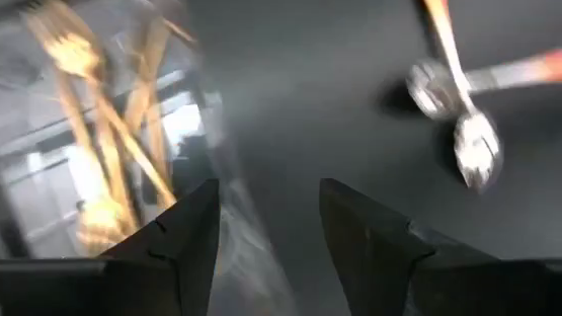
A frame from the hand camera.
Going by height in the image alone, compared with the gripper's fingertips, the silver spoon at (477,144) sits higher.
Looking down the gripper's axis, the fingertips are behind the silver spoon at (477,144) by 16 centimetres.
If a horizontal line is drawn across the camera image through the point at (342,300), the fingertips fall above it.
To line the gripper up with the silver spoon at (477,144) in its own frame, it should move 19 centimetres right and 4 centimetres down.
